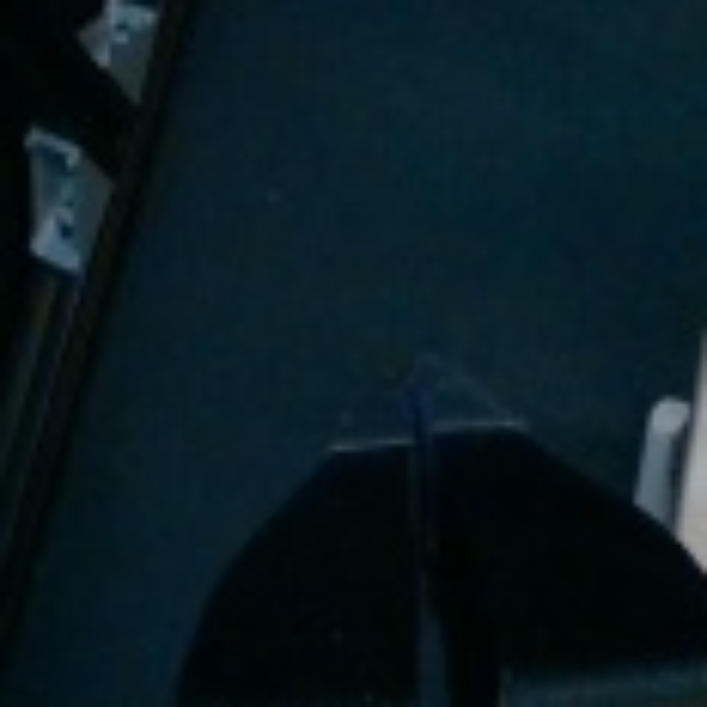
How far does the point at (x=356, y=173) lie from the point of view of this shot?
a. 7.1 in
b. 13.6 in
b. 13.6 in
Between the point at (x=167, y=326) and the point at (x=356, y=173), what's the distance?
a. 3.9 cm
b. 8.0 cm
b. 8.0 cm
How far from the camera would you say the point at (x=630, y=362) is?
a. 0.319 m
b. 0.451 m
a. 0.319 m
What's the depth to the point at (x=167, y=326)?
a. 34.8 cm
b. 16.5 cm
a. 34.8 cm
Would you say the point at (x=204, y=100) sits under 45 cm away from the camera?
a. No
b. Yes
b. Yes
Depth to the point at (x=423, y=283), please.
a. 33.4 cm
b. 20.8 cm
a. 33.4 cm
